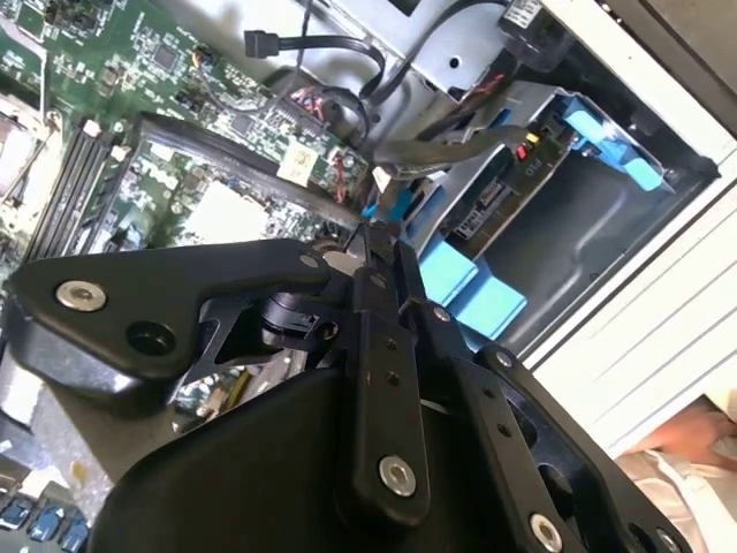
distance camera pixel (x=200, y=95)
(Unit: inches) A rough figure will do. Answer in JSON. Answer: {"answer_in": 12}
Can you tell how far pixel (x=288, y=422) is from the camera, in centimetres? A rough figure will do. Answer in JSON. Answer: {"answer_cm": 7}
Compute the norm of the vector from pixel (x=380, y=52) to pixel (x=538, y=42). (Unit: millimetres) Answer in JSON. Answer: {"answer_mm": 120}
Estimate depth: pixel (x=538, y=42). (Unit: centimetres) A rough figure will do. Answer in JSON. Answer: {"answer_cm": 17}
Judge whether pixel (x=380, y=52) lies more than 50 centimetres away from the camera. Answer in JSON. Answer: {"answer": false}
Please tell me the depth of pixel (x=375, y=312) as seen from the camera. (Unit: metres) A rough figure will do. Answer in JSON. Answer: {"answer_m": 0.10}
